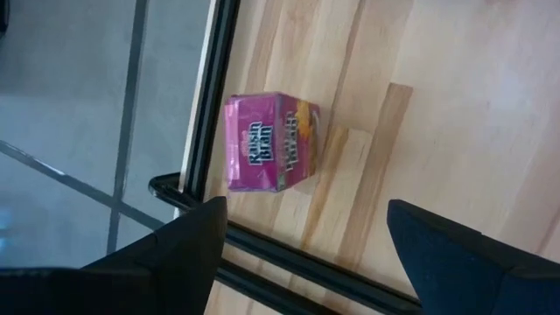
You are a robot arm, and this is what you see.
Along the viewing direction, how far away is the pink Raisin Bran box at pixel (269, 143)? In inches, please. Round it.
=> 8 inches
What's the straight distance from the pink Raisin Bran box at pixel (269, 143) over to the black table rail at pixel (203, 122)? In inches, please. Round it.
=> 7 inches
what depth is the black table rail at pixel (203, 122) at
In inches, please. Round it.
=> 14 inches
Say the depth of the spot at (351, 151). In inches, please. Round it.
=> 12 inches
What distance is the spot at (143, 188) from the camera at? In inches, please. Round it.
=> 63 inches
